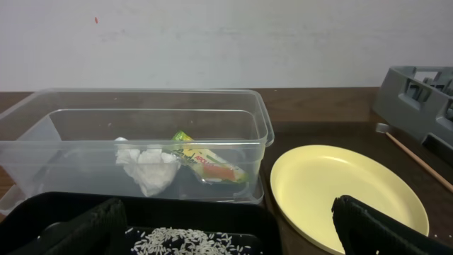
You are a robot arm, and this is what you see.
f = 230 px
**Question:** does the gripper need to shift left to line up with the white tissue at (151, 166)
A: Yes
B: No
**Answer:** A

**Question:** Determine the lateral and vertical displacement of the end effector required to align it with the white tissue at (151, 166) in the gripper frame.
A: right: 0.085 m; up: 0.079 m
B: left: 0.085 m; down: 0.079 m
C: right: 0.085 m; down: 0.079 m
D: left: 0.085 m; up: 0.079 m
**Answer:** B

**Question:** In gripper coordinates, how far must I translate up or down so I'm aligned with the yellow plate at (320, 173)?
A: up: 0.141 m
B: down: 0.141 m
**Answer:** B

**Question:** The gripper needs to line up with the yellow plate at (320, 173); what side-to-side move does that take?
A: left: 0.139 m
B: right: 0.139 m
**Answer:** B

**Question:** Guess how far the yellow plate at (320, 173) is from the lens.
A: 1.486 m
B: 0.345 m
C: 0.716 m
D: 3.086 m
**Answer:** B

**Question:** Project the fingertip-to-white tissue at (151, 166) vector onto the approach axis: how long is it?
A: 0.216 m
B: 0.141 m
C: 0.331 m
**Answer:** B

